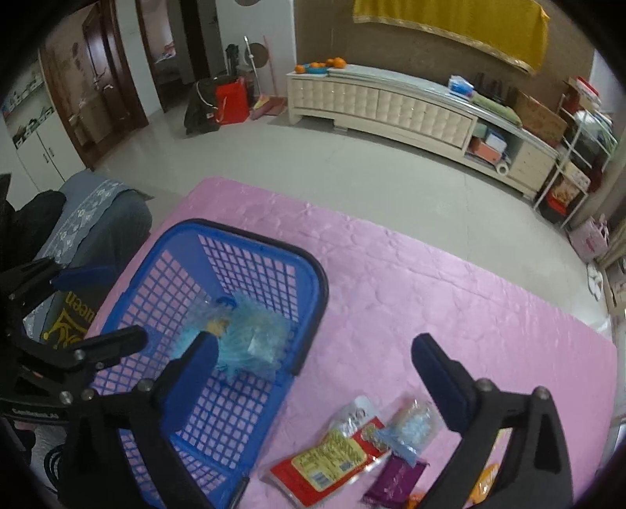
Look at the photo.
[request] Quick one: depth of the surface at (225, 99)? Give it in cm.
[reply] roughly 132.0cm
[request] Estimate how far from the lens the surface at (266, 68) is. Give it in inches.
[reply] roughly 53.3in
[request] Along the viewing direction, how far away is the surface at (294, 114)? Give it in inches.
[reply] roughly 53.7in
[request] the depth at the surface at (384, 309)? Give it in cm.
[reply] roughly 29.6cm
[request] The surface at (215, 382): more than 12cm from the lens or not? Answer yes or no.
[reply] yes
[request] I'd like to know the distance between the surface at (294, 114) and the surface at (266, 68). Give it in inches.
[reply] roughly 22.2in
